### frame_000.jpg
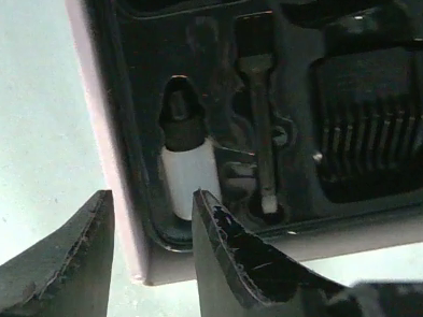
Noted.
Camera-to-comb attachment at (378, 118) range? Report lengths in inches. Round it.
8
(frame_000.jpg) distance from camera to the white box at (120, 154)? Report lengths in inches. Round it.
7
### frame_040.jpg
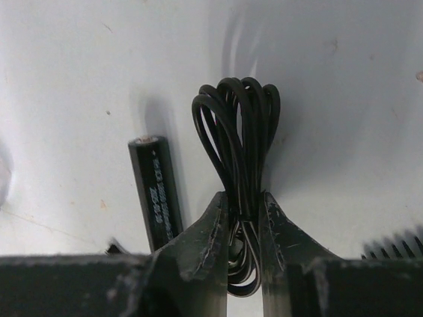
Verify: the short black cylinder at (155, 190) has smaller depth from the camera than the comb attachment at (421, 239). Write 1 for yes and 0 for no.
0
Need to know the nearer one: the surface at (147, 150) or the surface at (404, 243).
surface at (404, 243)
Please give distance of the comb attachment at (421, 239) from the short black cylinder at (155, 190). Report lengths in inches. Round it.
5
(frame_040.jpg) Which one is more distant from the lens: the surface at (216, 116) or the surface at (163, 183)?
surface at (163, 183)
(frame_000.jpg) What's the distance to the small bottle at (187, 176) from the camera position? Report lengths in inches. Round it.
7
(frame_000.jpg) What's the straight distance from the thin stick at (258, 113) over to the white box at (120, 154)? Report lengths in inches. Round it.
2
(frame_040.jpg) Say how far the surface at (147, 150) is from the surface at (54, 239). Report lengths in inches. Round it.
5
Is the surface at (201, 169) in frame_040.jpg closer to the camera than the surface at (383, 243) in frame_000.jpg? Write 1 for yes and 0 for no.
1
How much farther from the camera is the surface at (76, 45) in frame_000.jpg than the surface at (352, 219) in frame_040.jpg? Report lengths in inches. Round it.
1
